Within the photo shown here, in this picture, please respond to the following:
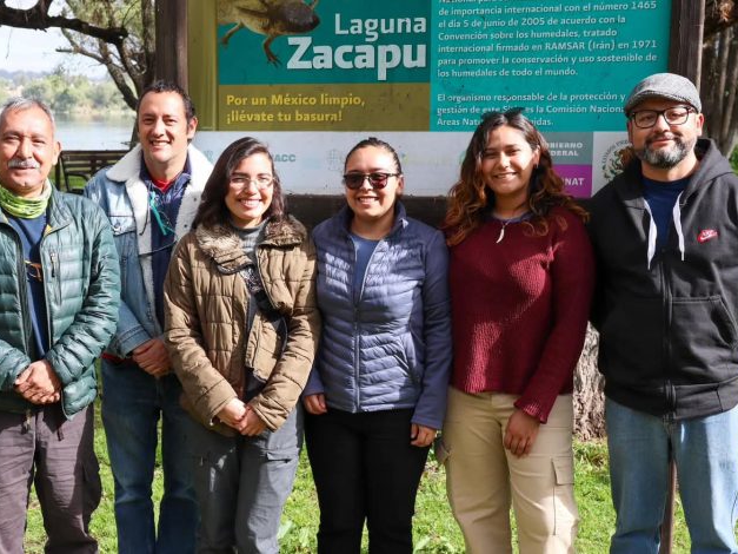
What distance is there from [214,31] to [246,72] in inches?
9.6

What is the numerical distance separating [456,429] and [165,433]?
3.82 ft

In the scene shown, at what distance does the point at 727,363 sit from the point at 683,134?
0.77 metres

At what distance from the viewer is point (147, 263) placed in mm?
3507

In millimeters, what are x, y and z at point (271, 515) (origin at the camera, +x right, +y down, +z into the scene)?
(-346, 843, 3254)

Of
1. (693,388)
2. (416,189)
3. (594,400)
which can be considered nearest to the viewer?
(693,388)

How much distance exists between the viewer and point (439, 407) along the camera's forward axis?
10.6ft

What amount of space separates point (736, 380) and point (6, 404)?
8.16ft

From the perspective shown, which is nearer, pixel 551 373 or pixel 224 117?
pixel 551 373

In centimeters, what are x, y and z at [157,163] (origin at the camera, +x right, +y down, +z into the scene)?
(-80, -43, 348)

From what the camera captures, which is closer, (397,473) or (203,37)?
(397,473)

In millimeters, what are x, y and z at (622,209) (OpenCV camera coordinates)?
(865, -231, 3166)

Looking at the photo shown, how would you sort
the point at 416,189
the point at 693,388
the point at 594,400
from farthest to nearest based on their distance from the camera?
the point at 594,400
the point at 416,189
the point at 693,388

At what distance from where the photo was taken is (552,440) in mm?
3193

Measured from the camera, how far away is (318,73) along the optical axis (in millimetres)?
4133

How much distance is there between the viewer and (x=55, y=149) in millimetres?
3255

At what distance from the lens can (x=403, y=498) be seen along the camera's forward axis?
328 centimetres

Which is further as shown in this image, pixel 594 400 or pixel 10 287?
pixel 594 400

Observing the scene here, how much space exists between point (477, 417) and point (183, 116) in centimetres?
157

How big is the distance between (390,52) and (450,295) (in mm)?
1318

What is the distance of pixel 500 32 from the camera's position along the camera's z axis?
3930 mm

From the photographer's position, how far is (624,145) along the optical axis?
3.89 m

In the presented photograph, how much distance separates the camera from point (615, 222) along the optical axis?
3.17 m
